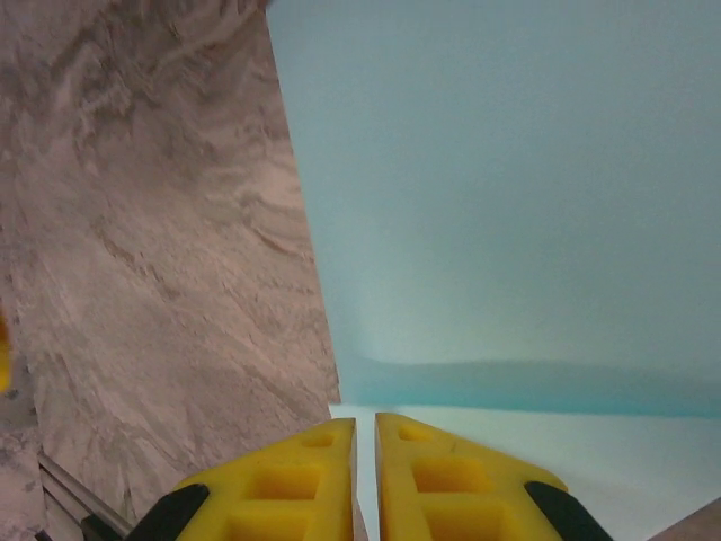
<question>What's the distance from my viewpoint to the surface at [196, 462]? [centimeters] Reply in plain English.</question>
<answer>In camera coordinates, the surface at [196, 462] has a depth of 23.0 centimetres.</answer>
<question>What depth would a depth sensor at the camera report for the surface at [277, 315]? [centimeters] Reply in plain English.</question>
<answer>The depth at the surface at [277, 315] is 16.4 centimetres.</answer>
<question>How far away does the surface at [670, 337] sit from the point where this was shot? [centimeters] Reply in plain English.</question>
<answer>The surface at [670, 337] lies at roughly 8.0 centimetres from the camera.</answer>
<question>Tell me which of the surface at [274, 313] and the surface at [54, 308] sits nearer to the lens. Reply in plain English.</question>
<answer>Looking at the surface at [274, 313] and the surface at [54, 308], the camera sits closer to the surface at [274, 313].</answer>
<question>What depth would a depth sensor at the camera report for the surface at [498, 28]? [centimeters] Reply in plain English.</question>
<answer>The depth at the surface at [498, 28] is 9.2 centimetres.</answer>
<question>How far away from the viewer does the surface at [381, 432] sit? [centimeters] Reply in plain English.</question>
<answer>The surface at [381, 432] is at a depth of 8.2 centimetres.</answer>
